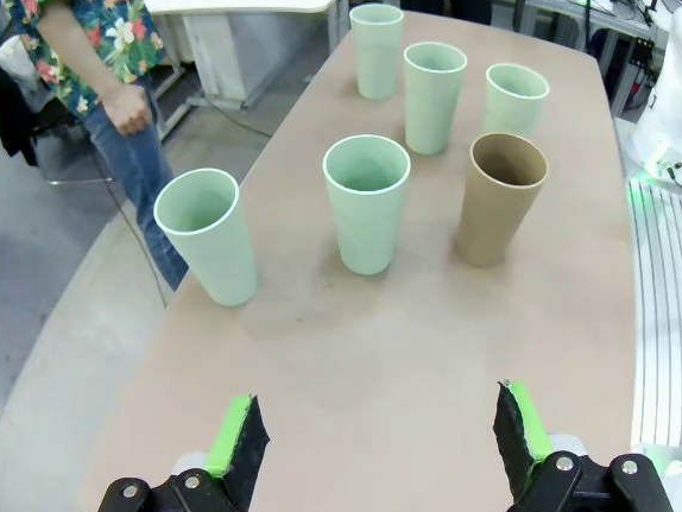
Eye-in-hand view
Given the spot at (68,482) and the spot at (670,295), the farther one from the lens is the spot at (68,482).
Measured point to point, the spot at (353,182) and the spot at (670,295) are sixty-five centimetres apart.
The camera is separated from the spot at (534,457) by nine centimetres.
The estimated depth of the spot at (386,373) from the camera is forty-seven centimetres.
Looking through the camera, the spot at (57,345) is about one hundred fifty centimetres away.
Going straight from the spot at (418,298) to the spot at (68,482) covers one hundred forty-six centimetres.
The camera is separated from the spot at (418,298) by fifty-two centimetres.
Looking through the camera, the spot at (353,182) is about forty-nine centimetres away.
